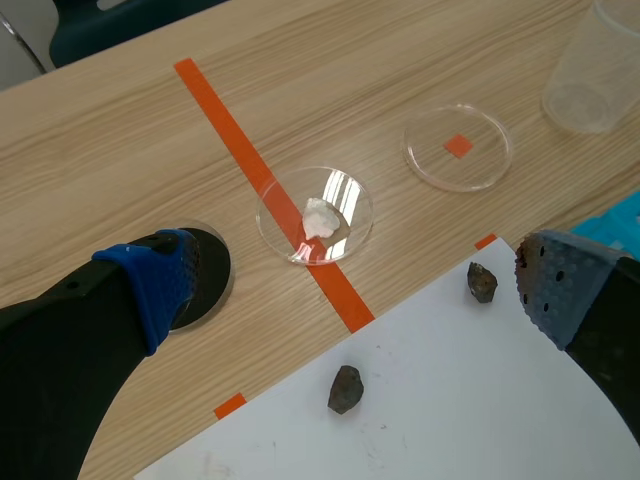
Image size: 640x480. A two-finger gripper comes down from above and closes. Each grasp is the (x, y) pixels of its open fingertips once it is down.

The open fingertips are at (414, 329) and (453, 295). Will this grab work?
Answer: No

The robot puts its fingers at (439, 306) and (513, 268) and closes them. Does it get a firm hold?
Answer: Yes

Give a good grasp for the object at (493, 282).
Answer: [[456, 301], [494, 271]]

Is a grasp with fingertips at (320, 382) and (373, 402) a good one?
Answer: Yes

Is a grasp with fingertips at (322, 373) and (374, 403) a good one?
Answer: Yes

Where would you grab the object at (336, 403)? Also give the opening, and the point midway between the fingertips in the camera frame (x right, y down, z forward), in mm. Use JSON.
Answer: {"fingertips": [[316, 380], [377, 401]], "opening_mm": 40, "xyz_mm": [14, 90, 246]}

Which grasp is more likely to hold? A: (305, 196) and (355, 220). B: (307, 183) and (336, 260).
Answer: B

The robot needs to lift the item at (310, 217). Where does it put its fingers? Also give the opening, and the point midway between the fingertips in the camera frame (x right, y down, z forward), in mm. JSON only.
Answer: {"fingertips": [[296, 209], [345, 234]], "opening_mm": 44, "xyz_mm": [-2, -20, 302]}

